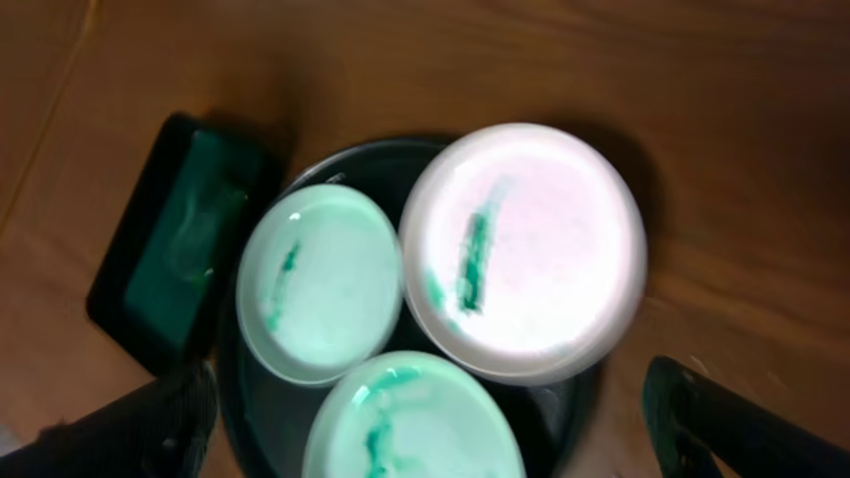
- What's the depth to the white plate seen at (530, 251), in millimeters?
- 320 millimeters
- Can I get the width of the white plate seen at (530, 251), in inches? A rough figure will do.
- 7 inches
